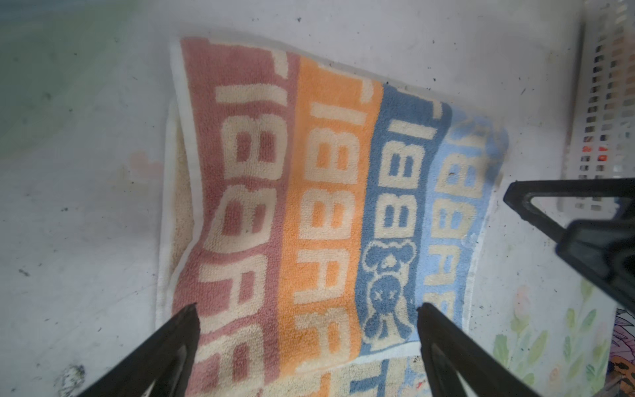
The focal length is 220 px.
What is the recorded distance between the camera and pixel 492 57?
0.218 metres

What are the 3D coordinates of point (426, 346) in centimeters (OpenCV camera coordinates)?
(4.7, 5.9, 9.0)

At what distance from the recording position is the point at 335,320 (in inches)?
6.52

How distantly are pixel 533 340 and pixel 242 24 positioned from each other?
47.0 centimetres

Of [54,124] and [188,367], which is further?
[54,124]

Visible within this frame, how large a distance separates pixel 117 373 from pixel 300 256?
0.348 feet

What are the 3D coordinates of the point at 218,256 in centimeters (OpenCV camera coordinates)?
(-5.5, 3.7, 13.5)

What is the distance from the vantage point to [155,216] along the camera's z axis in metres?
0.128

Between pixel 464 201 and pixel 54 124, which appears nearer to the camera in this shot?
pixel 54 124

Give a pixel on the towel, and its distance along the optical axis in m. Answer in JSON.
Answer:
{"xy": [309, 206], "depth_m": 0.157}

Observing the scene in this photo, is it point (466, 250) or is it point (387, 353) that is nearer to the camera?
point (387, 353)

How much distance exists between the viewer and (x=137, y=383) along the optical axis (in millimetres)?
62

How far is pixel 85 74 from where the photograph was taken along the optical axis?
112mm

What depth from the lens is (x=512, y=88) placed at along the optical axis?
0.233 m

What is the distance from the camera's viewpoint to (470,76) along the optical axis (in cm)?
20.9

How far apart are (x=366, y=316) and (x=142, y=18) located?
23.2cm

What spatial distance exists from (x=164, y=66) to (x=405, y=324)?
25.1cm

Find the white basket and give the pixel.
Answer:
(604, 103)

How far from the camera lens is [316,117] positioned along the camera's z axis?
15.2 centimetres
